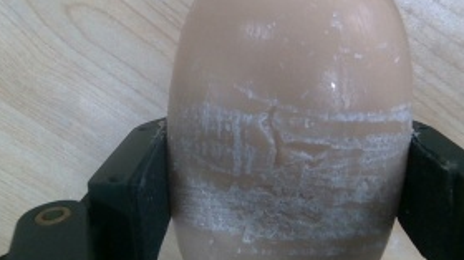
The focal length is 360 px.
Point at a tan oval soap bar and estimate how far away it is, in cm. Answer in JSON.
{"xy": [290, 110], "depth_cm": 6.6}
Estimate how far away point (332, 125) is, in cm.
6.7
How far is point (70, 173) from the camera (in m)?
0.15
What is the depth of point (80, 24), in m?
0.13
